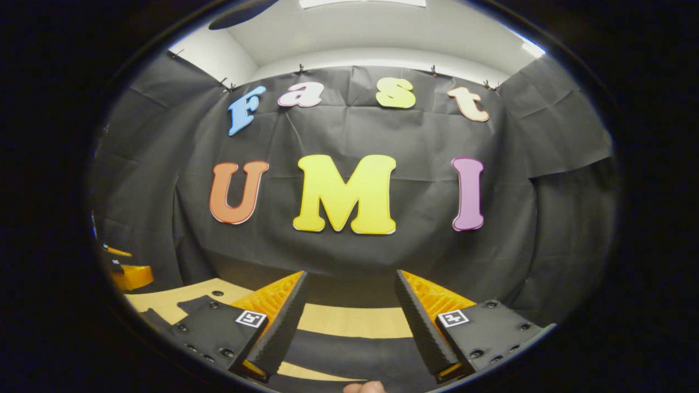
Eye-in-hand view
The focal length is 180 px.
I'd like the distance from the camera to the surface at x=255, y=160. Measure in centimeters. Estimated at 65.0cm.
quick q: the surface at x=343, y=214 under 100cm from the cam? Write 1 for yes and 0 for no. 1
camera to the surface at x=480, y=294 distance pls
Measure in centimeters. 51.5cm, roughly.
